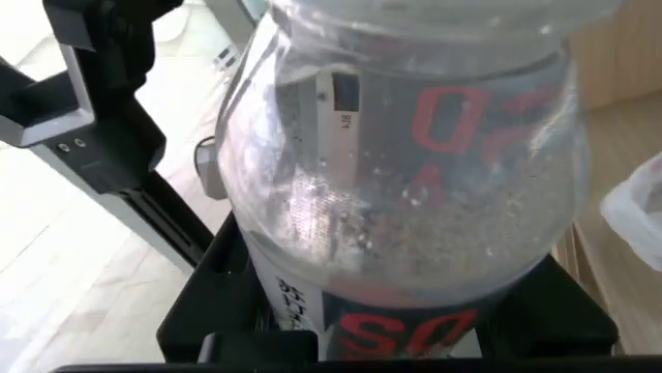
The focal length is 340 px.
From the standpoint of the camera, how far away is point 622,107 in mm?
670
